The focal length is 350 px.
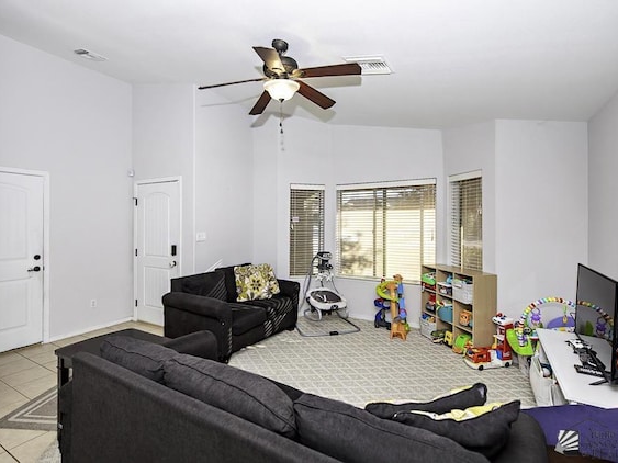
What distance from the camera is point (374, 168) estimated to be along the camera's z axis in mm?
5323

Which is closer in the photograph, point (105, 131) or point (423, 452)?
point (423, 452)

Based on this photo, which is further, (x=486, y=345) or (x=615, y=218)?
(x=486, y=345)

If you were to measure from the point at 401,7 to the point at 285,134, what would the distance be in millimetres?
3277

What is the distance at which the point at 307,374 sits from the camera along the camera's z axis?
133 inches

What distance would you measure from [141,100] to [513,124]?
484 centimetres

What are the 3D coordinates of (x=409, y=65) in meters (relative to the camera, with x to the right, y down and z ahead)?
(0.88, -1.45, 3.04)

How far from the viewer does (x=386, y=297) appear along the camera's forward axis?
4799 millimetres

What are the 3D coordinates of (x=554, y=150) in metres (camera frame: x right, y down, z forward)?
(2.82, -0.93, 3.99)

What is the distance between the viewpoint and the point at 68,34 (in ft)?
11.4

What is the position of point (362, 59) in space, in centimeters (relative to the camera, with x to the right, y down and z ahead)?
(47, -151, 307)

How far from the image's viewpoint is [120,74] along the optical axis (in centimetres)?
453

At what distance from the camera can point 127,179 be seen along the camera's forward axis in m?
5.00

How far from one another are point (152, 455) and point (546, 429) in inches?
70.7

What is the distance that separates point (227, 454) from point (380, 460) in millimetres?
506

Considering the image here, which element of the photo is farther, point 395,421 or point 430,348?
point 430,348

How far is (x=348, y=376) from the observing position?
11.0ft

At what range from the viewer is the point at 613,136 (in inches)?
128

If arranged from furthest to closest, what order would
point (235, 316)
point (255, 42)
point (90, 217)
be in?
point (90, 217), point (235, 316), point (255, 42)

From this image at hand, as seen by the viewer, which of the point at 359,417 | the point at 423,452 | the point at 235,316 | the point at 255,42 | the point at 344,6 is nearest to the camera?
the point at 423,452

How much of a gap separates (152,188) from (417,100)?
3633 mm

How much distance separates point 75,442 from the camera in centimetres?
177

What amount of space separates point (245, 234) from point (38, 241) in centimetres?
255
